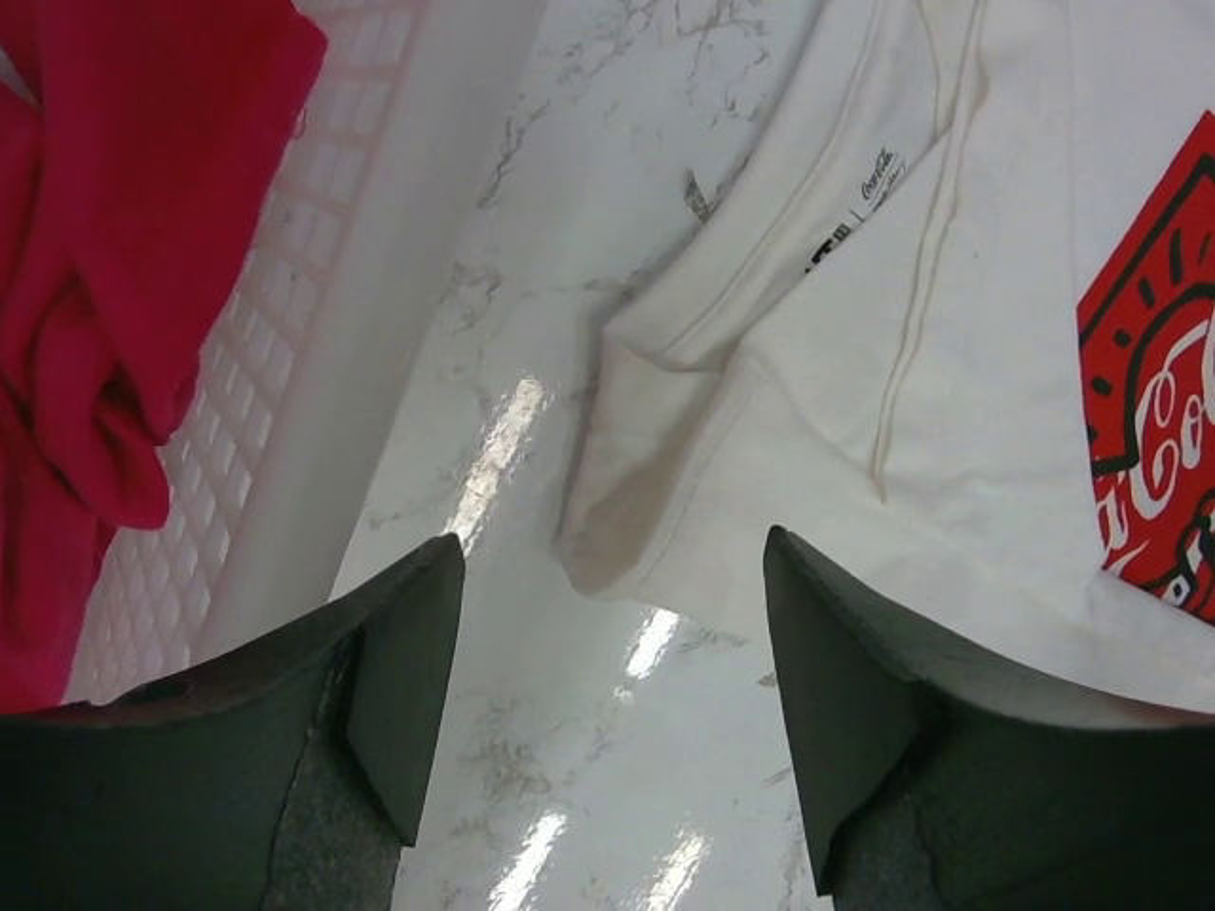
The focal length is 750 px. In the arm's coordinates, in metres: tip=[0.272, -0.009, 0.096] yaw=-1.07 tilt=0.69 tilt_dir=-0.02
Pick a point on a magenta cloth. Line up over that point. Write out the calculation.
Magenta cloth: at (141, 156)
Where the gripper would land: (503, 440)
Offset right in the image ≈ -0.074 m
Offset up in the image ≈ 0.075 m
Image right, in the arm's axes = (cos(yaw), sin(yaw)) = (cos(-1.07), sin(-1.07)) = (0.480, -0.877)
Image up, in the arm's axes = (-sin(yaw), cos(yaw)) = (0.877, 0.480)
Move = offset right × image right + offset up × image up = -0.074 × (0.480, -0.877) + 0.075 × (0.877, 0.480) = (0.030, 0.101) m
Goal = tip + move = (0.272, -0.009) + (0.030, 0.101) = (0.302, 0.092) m
Length of the move = √(0.030² + 0.101²) = 0.105 m
Lined up already (within 0.02 m)? 0.105 ≥ 0.02, so no
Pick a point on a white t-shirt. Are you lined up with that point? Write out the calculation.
White t-shirt: at (876, 397)
Where the gripper would land: (503, 440)
Offset right in the image ≈ 0.143 m
Offset up in the image ≈ 0.001 m
Image right, in the arm's axes = (cos(yaw), sin(yaw)) = (cos(-1.07), sin(-1.07)) = (0.480, -0.877)
Image up, in the arm's axes = (-sin(yaw), cos(yaw)) = (0.877, 0.480)
Move = offset right × image right + offset up × image up = 0.143 × (0.480, -0.877) + 0.001 × (0.877, 0.480) = (0.070, -0.125) m
Goal = tip + move = (0.272, -0.009) + (0.070, -0.125) = (0.342, -0.134) m
Length of the move = √(0.070² + (-0.125)²) = 0.143 m
Lined up (within 0.02 m)? 0.143 ≥ 0.02, so no
